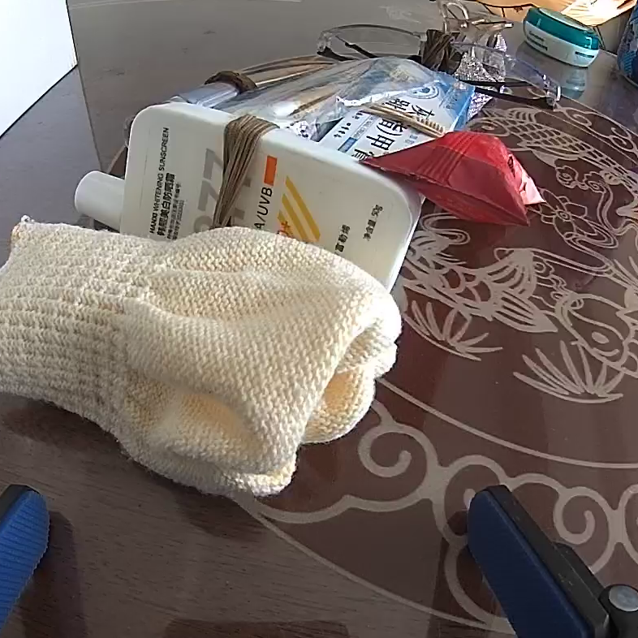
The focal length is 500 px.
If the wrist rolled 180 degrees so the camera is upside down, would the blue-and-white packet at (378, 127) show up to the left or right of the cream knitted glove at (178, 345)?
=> Left.
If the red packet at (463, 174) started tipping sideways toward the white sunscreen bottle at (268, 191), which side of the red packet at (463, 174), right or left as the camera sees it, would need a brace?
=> Left.
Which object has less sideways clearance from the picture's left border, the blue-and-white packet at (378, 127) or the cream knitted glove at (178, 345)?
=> The cream knitted glove.
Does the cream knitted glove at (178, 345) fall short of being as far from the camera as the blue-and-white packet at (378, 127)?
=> Yes.
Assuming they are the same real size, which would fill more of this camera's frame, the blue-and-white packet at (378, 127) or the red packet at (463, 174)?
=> The red packet.
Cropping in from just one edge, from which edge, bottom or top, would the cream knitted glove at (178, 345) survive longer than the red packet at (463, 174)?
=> Top.
